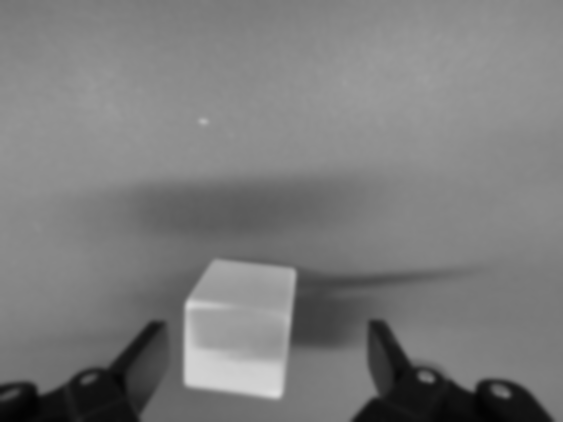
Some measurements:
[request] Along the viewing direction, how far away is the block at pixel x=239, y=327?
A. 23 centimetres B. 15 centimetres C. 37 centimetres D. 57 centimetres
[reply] B
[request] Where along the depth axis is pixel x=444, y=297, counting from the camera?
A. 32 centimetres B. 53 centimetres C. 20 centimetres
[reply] C
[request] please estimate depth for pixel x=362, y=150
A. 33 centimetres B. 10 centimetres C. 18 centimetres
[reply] C
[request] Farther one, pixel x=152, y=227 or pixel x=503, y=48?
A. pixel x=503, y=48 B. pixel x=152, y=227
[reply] B
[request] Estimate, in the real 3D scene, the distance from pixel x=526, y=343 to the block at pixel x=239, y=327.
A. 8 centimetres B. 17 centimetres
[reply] B
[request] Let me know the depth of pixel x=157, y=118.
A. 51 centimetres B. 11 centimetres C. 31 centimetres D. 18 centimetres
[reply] D
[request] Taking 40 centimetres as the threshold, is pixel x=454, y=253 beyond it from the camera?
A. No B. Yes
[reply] A
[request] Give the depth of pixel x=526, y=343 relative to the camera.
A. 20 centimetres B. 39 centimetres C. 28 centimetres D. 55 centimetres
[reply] A
